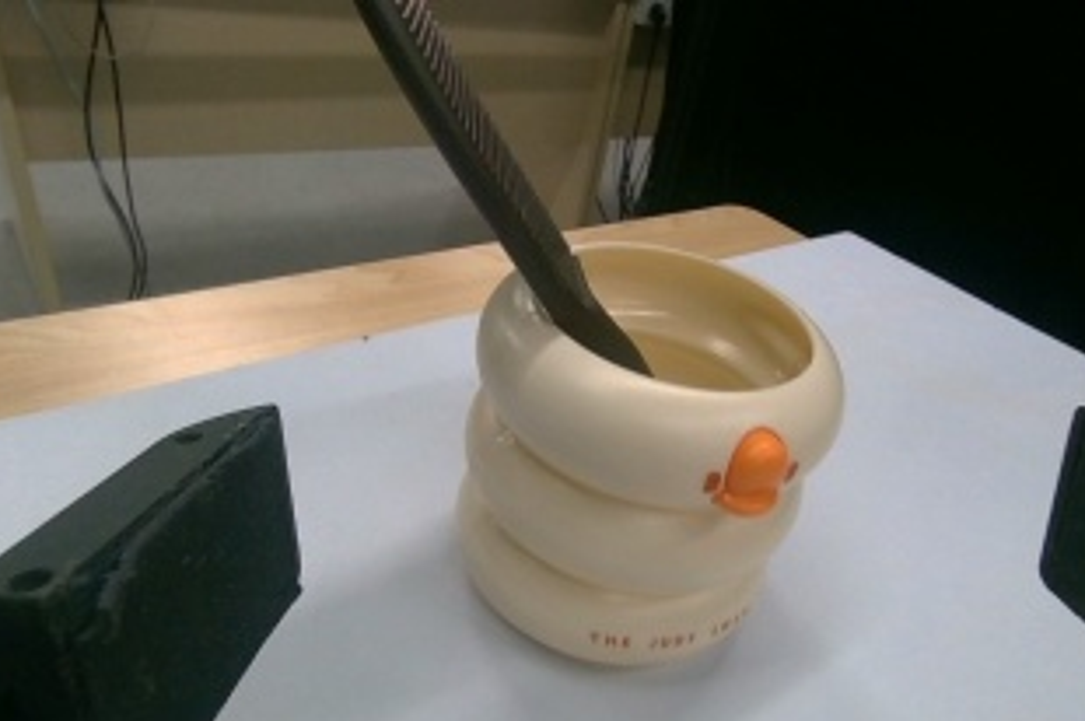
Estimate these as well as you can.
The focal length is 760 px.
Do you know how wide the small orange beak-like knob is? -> 21 mm.
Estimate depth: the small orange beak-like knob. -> 177 mm.
